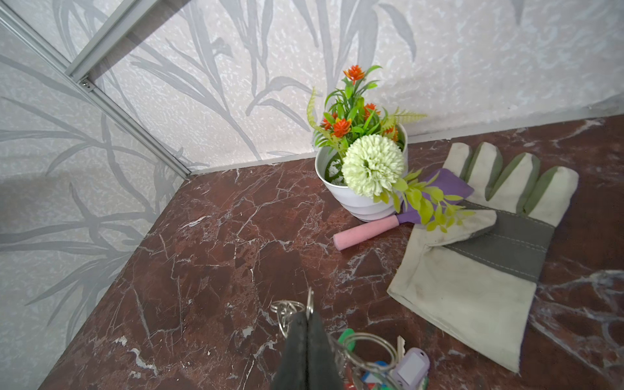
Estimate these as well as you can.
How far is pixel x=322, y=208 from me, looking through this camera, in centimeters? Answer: 43.6 cm.
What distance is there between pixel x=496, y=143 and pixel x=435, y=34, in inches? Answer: 7.2 in.
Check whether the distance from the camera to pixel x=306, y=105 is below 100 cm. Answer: Yes.
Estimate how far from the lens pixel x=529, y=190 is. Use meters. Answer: 0.281 m.
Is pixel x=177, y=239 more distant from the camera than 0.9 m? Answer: No.
